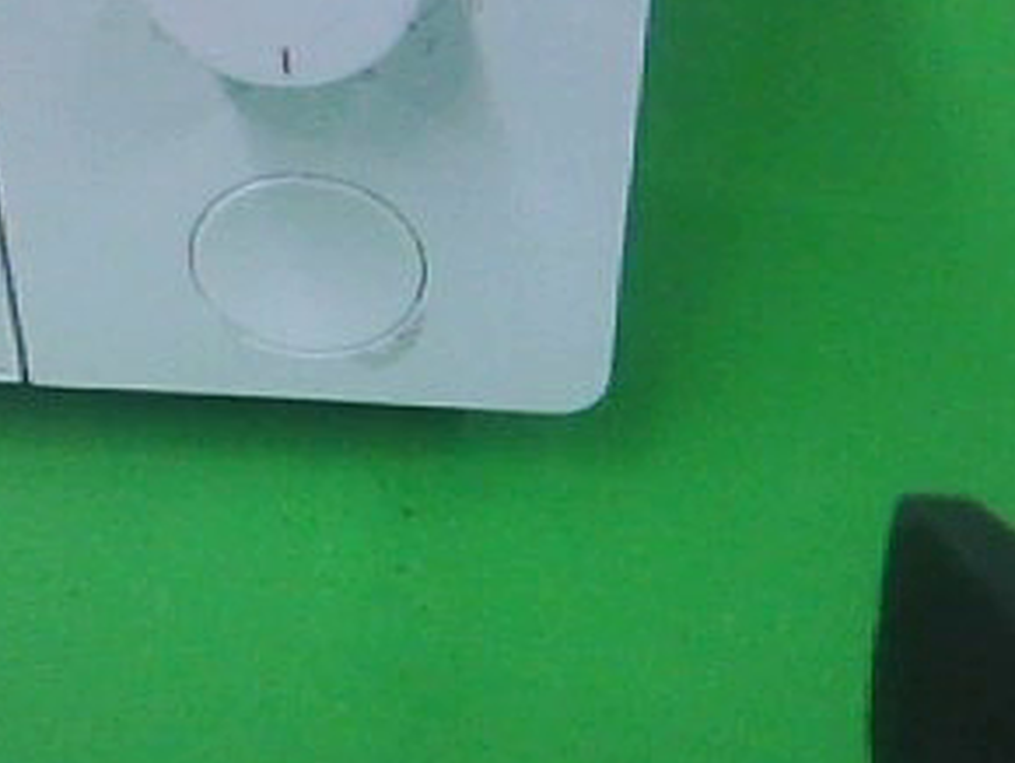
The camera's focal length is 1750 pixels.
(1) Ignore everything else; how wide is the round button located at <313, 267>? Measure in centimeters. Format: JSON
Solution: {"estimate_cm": 3}
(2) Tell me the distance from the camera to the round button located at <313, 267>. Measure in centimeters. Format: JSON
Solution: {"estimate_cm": 26}
